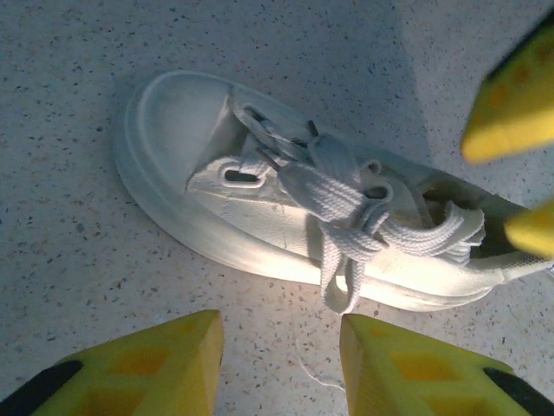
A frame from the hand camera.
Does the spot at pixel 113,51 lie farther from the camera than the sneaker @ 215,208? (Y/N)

Y.

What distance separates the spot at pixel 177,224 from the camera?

The spot at pixel 177,224 sits about 0.180 metres away.

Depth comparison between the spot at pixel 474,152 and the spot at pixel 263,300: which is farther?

It would be the spot at pixel 263,300.

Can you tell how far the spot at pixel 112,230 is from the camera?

The depth is 0.194 metres.

